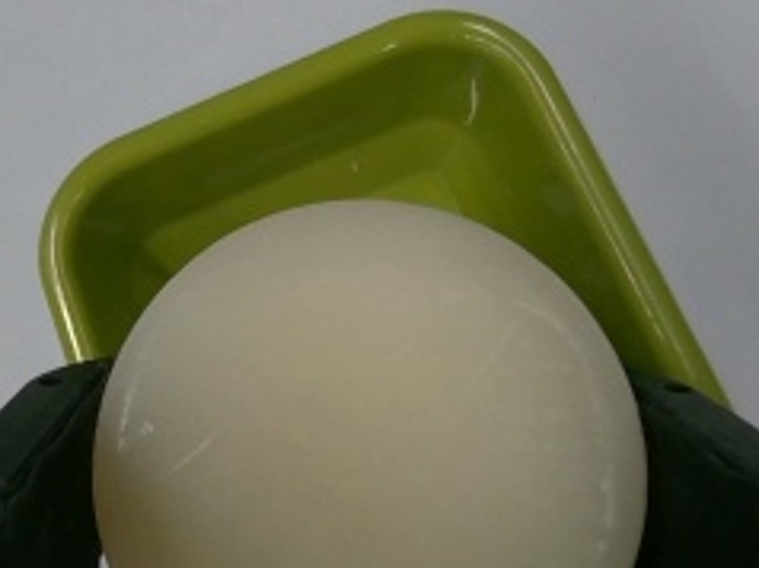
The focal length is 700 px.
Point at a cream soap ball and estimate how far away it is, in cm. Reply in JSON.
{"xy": [371, 448], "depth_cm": 7.2}
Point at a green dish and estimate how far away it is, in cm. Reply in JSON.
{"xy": [422, 116], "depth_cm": 13.0}
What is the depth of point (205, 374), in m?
0.075
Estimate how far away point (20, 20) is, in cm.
17.4
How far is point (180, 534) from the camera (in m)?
0.074
